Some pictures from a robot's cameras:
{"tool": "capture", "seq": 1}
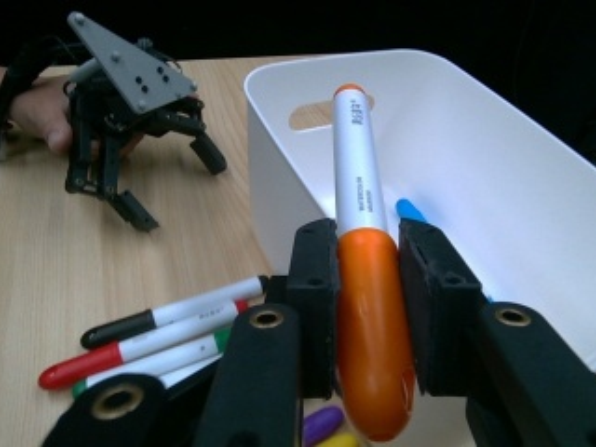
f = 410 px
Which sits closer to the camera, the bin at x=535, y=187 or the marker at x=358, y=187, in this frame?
The marker
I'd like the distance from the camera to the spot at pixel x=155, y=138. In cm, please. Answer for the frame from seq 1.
45.5 cm
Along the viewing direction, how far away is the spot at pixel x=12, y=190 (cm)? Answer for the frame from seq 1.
38.5 cm
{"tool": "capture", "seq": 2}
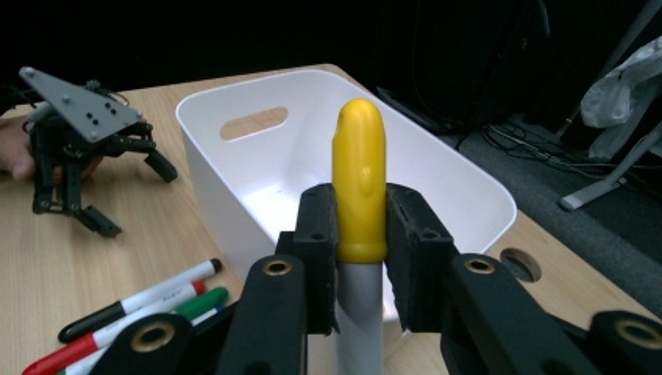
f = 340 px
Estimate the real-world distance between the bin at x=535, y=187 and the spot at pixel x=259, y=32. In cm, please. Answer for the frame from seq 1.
106.6 cm
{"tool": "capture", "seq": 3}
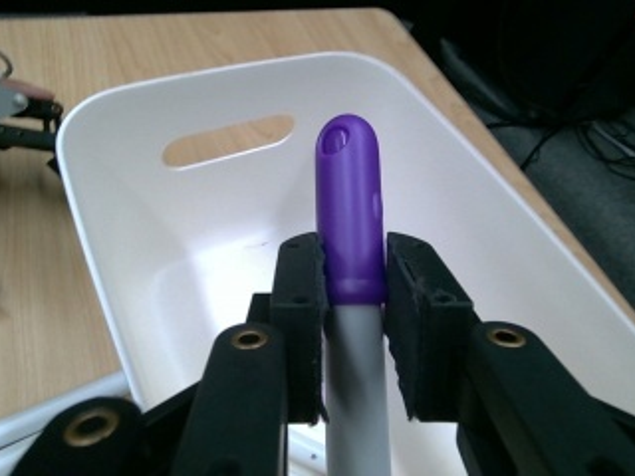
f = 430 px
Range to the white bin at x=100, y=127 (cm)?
19.6 cm
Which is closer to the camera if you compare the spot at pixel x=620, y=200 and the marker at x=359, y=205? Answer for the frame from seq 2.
The marker at x=359, y=205
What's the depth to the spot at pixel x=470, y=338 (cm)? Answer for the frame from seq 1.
6.9 cm
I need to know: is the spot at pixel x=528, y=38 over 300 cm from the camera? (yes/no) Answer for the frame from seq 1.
No
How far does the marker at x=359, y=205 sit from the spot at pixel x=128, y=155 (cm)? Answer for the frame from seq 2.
44.9 cm
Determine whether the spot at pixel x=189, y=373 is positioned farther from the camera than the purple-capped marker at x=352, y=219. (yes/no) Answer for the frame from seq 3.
Yes
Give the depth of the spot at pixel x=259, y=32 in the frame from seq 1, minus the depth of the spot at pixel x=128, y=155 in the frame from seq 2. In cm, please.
72.1 cm
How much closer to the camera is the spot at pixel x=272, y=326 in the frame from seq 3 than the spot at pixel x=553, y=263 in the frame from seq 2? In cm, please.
34.5 cm
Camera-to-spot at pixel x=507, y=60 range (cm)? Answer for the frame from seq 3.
151.3 cm
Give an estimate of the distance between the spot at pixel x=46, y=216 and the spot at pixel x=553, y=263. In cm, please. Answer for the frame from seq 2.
58.6 cm
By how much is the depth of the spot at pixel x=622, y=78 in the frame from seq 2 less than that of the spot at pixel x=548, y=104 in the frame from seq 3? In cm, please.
34.6 cm
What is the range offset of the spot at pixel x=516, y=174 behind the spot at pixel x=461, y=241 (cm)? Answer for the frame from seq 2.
138.4 cm
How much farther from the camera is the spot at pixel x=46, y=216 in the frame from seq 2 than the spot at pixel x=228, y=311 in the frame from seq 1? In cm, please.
5.6 cm
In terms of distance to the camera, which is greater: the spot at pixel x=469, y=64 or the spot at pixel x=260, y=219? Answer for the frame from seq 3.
The spot at pixel x=469, y=64
